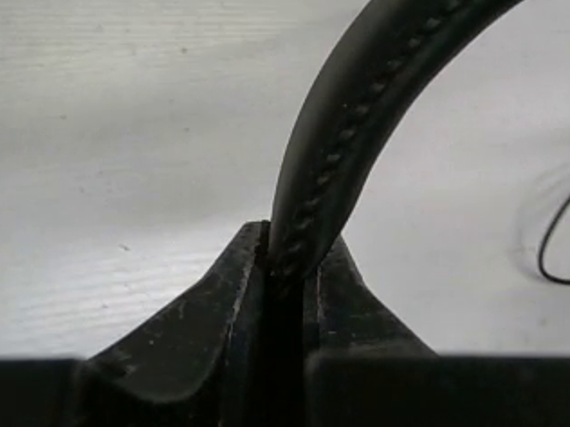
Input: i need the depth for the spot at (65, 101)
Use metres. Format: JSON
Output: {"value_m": 0.326}
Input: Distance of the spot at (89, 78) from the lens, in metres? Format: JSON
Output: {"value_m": 0.329}
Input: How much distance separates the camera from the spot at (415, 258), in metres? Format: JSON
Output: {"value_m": 0.407}
